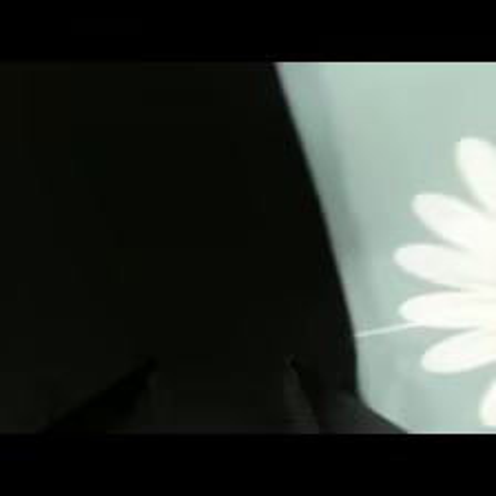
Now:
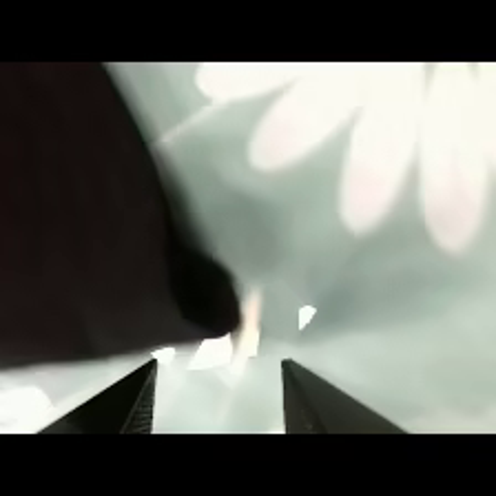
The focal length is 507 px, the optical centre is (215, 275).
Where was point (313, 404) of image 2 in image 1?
on the gripper
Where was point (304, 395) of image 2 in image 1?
on the gripper
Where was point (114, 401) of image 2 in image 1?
on the gripper
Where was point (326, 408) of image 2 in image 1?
on the gripper
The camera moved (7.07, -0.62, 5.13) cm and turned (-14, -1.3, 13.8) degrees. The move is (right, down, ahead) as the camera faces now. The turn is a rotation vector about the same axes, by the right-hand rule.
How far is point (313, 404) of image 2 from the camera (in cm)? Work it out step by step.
Match in image 1: it moves with the camera, so can't triangulate
Estimated depth ≈ 15.4 cm
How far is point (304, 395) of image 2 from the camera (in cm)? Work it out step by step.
Match in image 1: it moves with the camera, so can't triangulate
Estimated depth ≈ 16.3 cm
